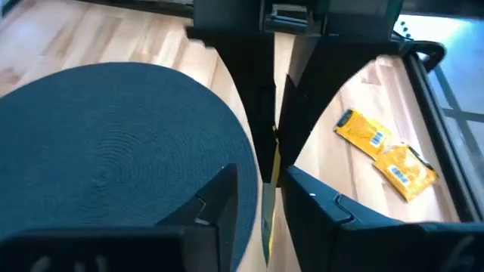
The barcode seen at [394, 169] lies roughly 308 millimeters from the fingertips.
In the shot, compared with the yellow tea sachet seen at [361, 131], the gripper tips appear lower.
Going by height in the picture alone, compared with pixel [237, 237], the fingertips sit higher.
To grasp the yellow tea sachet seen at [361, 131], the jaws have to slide right.
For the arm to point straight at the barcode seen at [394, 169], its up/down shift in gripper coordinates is 109 millimeters down.
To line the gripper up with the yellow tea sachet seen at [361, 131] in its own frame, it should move 172 millimeters right and 69 millimeters down.
